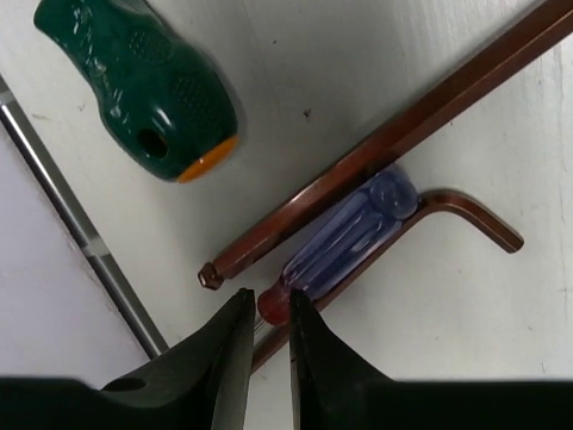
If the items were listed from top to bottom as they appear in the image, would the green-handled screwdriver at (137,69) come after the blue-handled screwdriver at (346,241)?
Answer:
no
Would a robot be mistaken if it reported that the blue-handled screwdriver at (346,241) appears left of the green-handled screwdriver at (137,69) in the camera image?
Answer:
yes
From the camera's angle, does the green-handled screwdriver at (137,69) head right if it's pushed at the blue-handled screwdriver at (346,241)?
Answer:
yes
